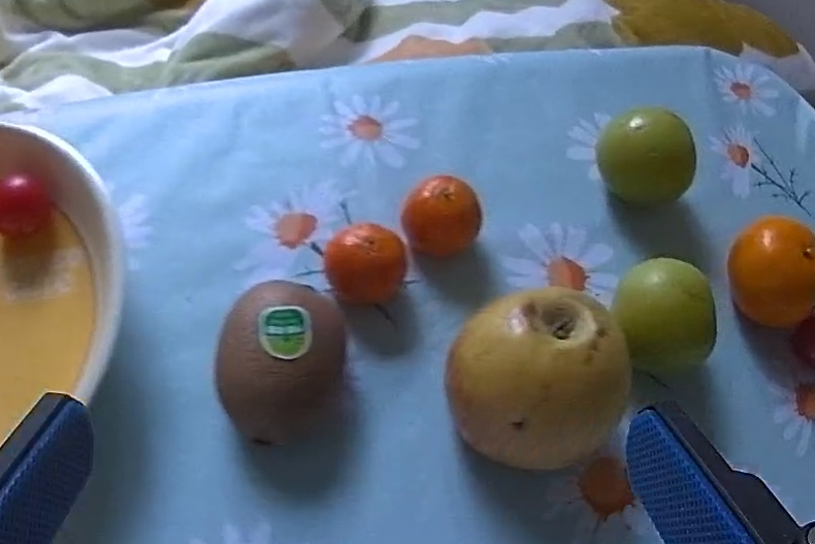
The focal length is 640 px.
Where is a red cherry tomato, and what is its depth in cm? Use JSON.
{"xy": [20, 205], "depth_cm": 25.9}
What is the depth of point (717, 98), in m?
0.399
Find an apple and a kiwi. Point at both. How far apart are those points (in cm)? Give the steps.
Apple: pixel (542, 363), depth ≈ 20.6 cm
Kiwi: pixel (278, 369), depth ≈ 22.4 cm
Gap in the image plane ≈ 9.2 cm
Depth gap = 22.4 - 20.6 = 1.8 cm
Total distance = sqrt(gap in the image plane^2 + depth gap^2) = sqrt(9.2^2 + 1.8^2) = 9.4 cm
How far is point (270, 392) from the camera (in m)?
0.222
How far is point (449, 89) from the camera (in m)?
0.370
